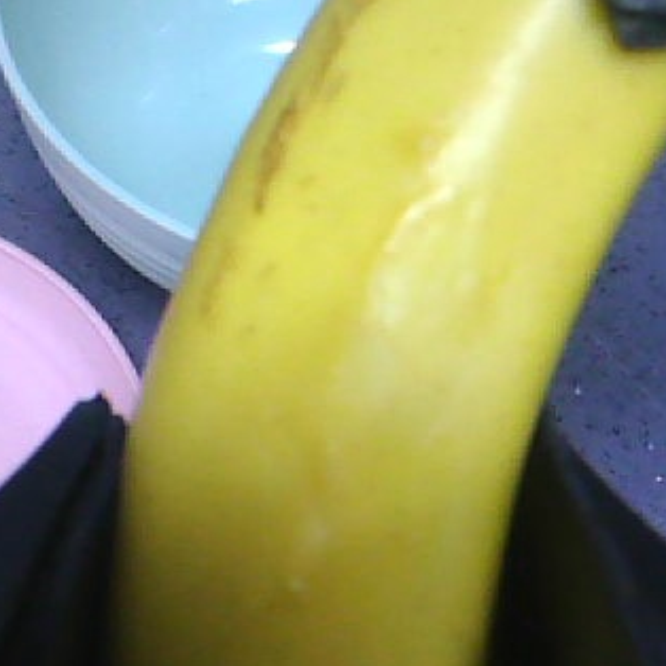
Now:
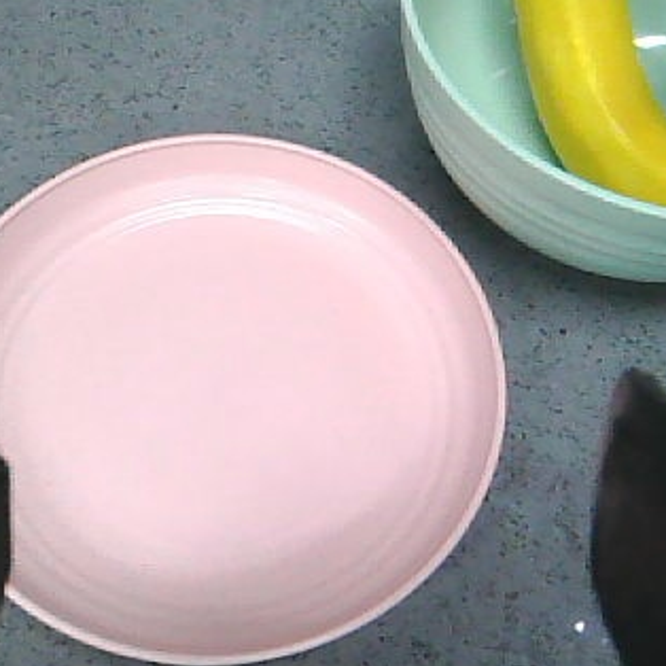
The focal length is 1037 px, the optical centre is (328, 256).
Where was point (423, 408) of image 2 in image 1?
hidden
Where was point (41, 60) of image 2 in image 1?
out of view
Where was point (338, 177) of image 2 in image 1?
out of view
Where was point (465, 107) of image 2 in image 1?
[69, 160]
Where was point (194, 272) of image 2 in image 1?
out of view
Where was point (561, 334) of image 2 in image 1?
hidden
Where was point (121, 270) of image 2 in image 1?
out of view
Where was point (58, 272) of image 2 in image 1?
out of view
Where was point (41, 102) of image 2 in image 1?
out of view
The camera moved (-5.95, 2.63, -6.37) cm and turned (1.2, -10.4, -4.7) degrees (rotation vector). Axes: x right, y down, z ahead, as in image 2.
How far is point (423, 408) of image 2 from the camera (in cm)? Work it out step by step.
Match in image 1: hidden, so can't triangulate
Estimated depth ≈ 36.9 cm
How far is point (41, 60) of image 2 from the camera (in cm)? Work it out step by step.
Match in image 1: out of view, so can't triangulate
Estimated depth ≈ 45.9 cm
